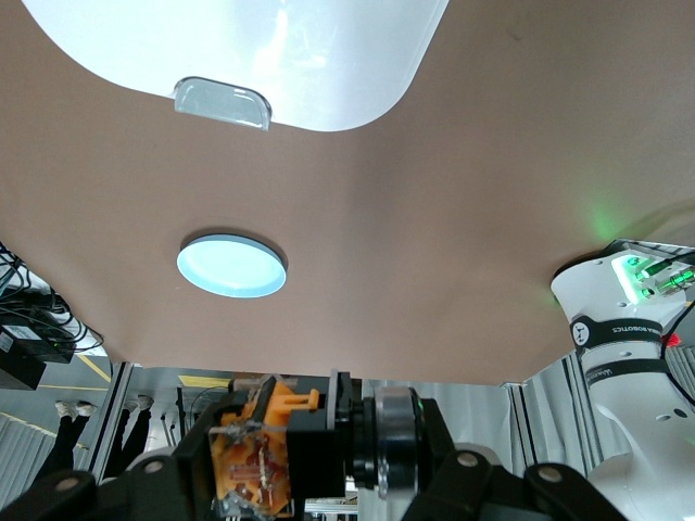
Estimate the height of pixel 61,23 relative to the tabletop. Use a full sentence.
Pixel 61,23 is 15.3 cm above the tabletop.
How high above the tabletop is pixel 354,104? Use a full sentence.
Relative to the tabletop, the height of pixel 354,104 is 15.1 cm.
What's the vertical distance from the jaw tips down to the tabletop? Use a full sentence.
The tool tip's height over the tabletop is 36.0 cm.
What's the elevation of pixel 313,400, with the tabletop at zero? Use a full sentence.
Pixel 313,400 is 36.3 cm above the tabletop.
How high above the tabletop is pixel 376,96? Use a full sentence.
Relative to the tabletop, the height of pixel 376,96 is 15.0 cm.
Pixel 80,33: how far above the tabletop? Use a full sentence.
Measured up from the tabletop, pixel 80,33 is at 15.2 cm.
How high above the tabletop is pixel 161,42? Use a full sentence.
Measured up from the tabletop, pixel 161,42 is at 15.2 cm.
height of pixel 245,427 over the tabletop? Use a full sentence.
Relative to the tabletop, the height of pixel 245,427 is 37.3 cm.
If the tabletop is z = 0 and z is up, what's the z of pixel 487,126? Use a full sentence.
Relative to the tabletop, the height of pixel 487,126 is 0.0 cm.
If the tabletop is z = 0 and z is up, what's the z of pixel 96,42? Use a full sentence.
Relative to the tabletop, the height of pixel 96,42 is 15.2 cm.
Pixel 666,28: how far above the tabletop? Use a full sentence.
Relative to the tabletop, the height of pixel 666,28 is 0.0 cm.
